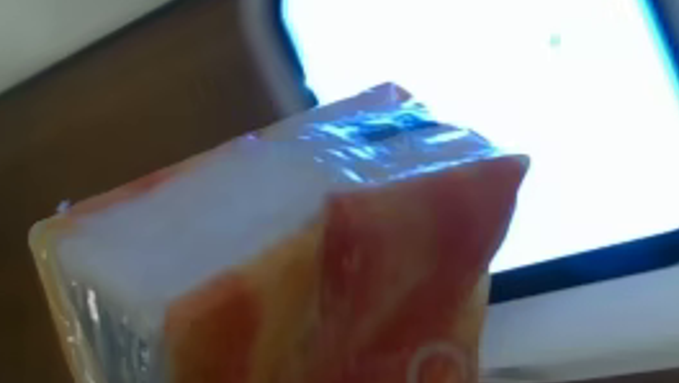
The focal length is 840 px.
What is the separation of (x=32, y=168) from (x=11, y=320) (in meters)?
0.08

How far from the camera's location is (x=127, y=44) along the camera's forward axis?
1.134 feet

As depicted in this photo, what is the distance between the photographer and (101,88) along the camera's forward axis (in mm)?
357

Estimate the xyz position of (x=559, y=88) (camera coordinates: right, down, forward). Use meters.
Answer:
(0.037, -0.018, 0.156)

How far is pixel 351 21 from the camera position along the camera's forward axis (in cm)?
17.3

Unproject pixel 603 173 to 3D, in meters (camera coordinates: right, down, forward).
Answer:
(0.044, -0.003, 0.155)

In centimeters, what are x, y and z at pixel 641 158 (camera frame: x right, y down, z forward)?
(4.9, -0.5, 15.1)

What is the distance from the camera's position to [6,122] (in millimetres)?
406

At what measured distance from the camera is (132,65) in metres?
0.34

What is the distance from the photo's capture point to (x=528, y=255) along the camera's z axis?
165mm

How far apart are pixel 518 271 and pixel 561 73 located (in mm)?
38

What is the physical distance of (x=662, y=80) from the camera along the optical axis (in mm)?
146

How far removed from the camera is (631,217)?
0.15 meters

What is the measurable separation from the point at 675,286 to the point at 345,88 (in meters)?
0.07

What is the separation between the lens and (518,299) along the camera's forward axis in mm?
169

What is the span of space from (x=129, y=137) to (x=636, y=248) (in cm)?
23.7
